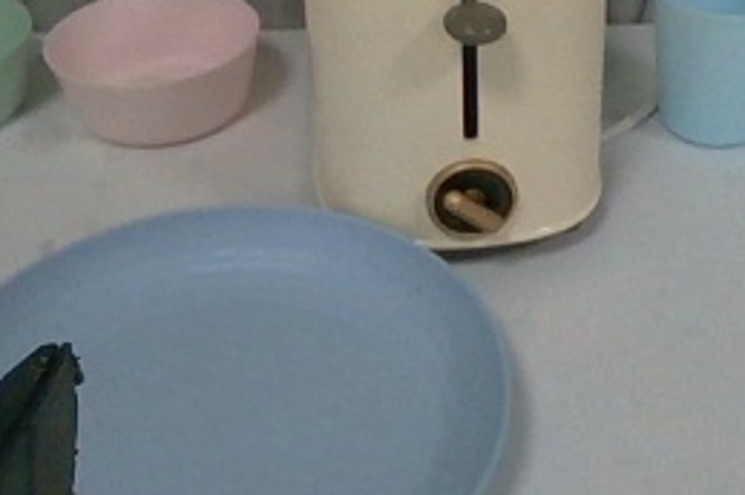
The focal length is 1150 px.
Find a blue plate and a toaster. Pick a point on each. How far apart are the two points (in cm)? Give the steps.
Blue plate: at (294, 381), depth ≈ 45.7 cm
Toaster: at (453, 1), depth ≈ 45.4 cm
Difference across the image ≈ 16.4 cm
Depth difference = 45.7 − 45.4 = 0.3 cm
Straight-line distance = √(difference across the image² + depth difference²) = √(16.4² + 0.3²) = 16.4 cm
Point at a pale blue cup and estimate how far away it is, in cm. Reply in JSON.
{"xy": [709, 67], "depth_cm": 57.5}
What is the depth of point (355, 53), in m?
0.473
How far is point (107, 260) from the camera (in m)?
0.505
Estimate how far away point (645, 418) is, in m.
0.442
